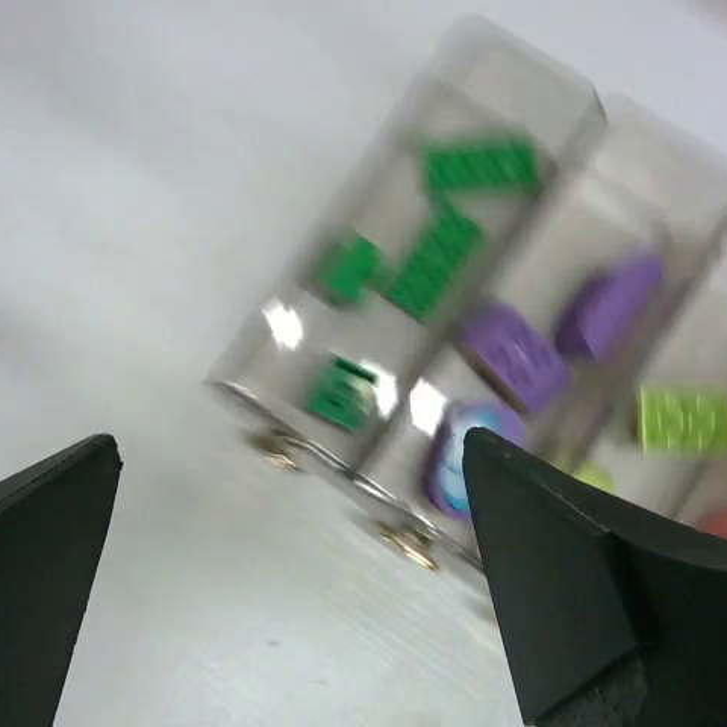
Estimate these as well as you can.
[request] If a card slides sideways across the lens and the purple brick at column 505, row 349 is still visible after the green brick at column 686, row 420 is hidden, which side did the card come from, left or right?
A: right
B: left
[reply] A
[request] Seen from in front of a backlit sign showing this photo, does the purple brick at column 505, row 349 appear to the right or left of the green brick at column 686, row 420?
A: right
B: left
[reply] B
